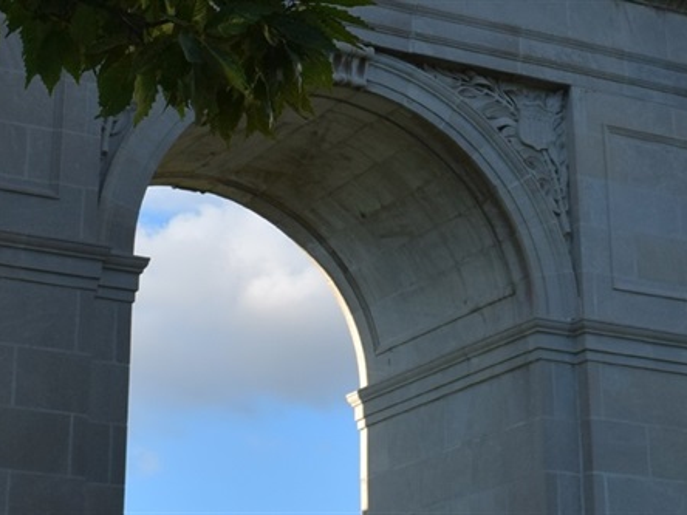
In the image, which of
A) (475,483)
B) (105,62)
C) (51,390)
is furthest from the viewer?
(475,483)

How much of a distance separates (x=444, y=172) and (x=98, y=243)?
192 inches

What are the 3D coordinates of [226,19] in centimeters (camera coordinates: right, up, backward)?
(-60, 122, -1088)

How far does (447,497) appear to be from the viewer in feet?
78.0

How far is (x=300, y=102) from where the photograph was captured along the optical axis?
11.2m

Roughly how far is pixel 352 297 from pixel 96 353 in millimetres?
7268

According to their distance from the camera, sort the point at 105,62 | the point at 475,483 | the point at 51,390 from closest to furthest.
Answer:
the point at 105,62 → the point at 51,390 → the point at 475,483

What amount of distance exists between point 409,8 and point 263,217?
488 centimetres

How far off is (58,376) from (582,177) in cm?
666

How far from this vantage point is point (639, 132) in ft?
77.1

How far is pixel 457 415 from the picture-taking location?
78.4 feet

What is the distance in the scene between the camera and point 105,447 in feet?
63.4

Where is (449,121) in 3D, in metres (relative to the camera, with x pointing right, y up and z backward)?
(1.13, 1.45, -22.59)

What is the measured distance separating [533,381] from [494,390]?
3.08ft

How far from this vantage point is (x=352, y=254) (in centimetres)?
2606

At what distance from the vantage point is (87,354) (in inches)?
767

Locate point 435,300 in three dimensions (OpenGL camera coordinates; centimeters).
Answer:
(108, -51, -2487)

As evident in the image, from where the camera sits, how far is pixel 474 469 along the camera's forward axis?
2333cm

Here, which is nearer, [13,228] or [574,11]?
[13,228]

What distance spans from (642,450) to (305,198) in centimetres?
582

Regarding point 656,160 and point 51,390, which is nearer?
point 51,390

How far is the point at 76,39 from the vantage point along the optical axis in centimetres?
1111
